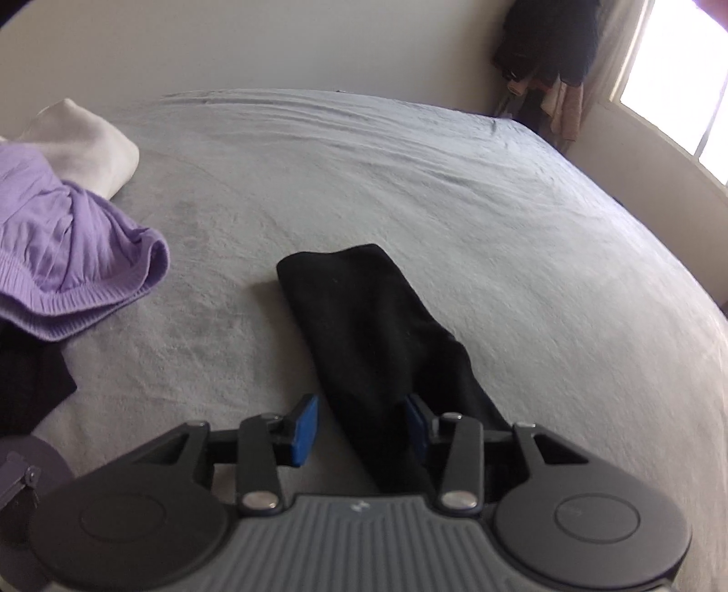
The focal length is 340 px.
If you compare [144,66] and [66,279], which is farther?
[144,66]

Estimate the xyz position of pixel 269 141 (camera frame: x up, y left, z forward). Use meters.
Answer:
(0.230, 0.113, 0.380)

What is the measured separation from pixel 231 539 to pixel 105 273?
19.4 cm

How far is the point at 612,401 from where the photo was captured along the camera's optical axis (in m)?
0.22

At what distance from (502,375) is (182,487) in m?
0.20

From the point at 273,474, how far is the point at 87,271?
0.600ft

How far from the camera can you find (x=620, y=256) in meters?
0.49

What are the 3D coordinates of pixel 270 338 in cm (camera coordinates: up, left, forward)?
(-0.9, 5.0, 18.8)

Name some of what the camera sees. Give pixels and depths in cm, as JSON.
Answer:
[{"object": "grey bed", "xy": [409, 181], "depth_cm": 38.9}, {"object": "black garment", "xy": [364, 328], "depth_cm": 18.9}, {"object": "purple garment", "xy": [68, 254], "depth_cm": 14.3}]

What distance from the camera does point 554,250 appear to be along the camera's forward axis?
38.4 cm

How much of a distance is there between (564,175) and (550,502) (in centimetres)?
107.0

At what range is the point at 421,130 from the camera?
613 mm

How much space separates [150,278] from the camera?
0.18 meters

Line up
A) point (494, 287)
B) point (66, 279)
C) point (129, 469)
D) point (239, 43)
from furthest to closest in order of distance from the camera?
point (239, 43), point (494, 287), point (66, 279), point (129, 469)

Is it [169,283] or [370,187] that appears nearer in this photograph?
[169,283]

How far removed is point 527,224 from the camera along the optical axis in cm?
41.3

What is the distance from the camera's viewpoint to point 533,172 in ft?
2.23

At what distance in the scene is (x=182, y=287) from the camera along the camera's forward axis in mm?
196
